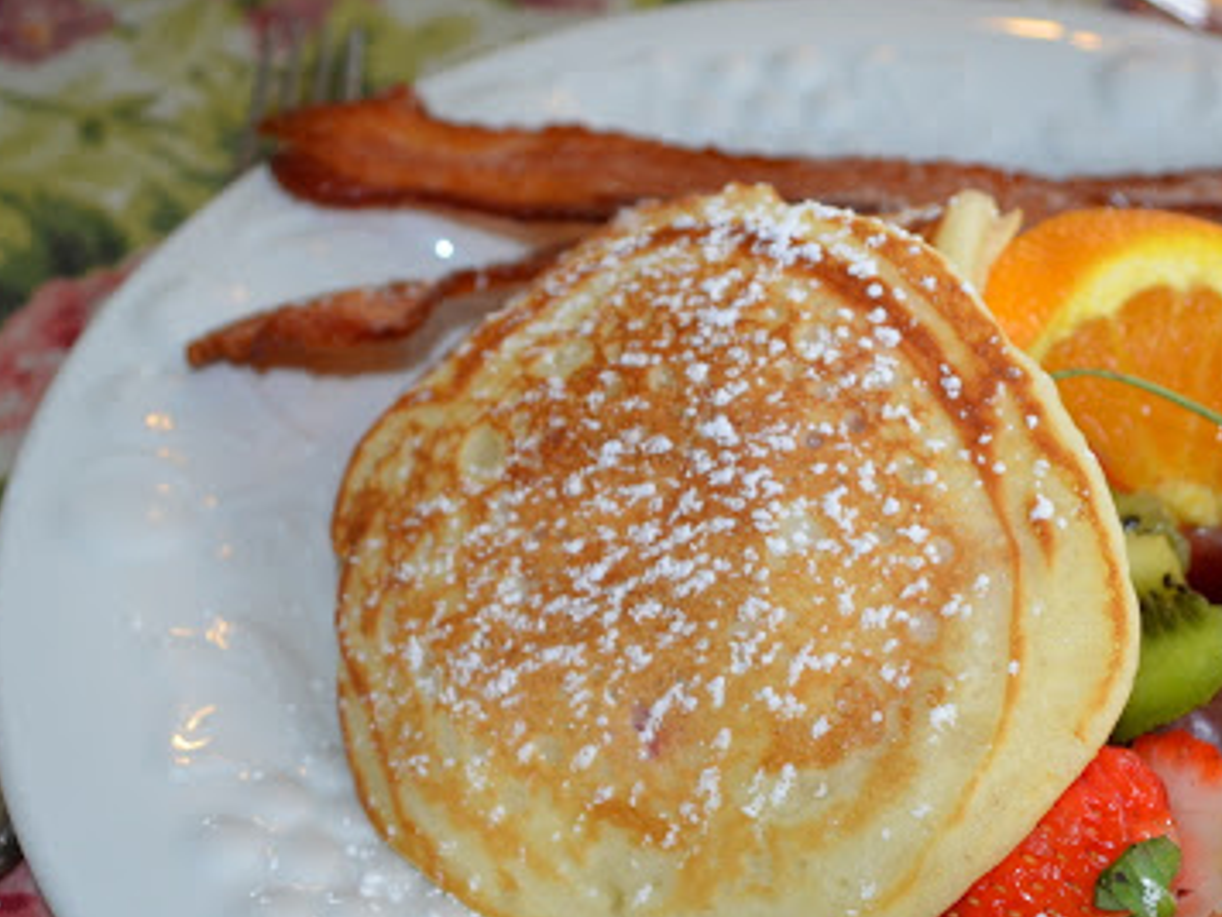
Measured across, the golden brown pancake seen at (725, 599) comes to 12 cm.
